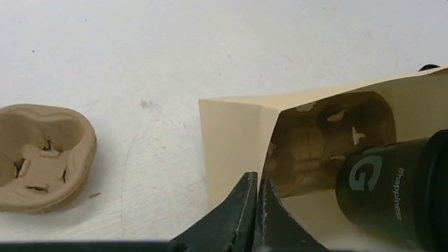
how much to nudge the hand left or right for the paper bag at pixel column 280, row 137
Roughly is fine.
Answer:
Right 15 mm.
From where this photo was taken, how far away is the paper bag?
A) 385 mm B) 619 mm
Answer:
A)
